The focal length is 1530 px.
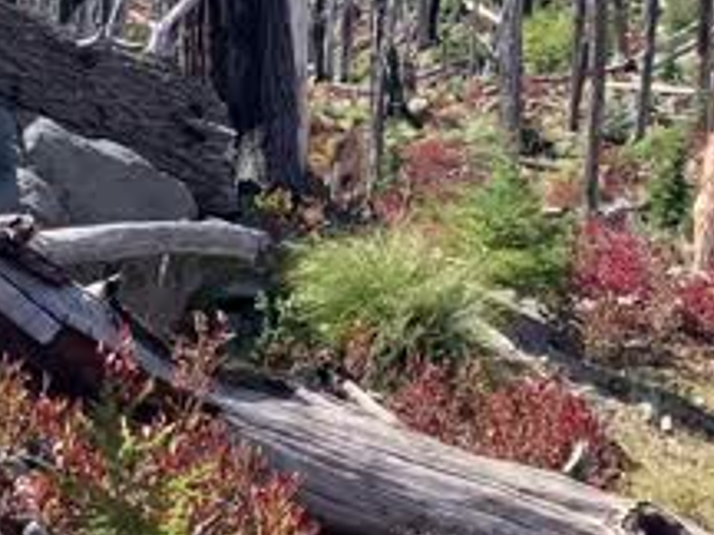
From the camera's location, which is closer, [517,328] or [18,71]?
[18,71]

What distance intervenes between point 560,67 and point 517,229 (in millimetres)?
30902

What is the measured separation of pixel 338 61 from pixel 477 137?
17864 mm

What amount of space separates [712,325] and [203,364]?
617 cm

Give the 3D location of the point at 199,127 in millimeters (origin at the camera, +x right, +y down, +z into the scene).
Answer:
(-708, -636, 6885)

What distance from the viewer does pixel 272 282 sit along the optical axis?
648 cm

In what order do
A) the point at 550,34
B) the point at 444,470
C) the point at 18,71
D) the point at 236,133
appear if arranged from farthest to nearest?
the point at 550,34 > the point at 236,133 > the point at 18,71 > the point at 444,470

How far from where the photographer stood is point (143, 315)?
5.72m

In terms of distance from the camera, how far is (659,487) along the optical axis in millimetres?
6113

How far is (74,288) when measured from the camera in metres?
4.36

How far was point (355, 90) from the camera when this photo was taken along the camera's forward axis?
33.8 meters

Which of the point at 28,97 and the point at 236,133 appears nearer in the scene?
the point at 28,97

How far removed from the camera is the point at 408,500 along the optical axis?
15.1ft

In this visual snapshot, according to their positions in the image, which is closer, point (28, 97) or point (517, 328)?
point (28, 97)

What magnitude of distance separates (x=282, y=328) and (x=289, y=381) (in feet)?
4.22

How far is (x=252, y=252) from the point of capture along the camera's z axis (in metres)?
6.11

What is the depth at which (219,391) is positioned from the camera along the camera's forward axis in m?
4.58

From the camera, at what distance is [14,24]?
626 cm

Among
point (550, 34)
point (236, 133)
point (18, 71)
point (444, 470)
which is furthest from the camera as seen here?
point (550, 34)

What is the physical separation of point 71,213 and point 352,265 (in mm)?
1247

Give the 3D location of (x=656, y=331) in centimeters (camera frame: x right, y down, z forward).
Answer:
(184, 39, 946)

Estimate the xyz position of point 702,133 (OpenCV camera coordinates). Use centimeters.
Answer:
(606, -235, 2663)

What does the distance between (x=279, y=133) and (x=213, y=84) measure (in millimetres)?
427
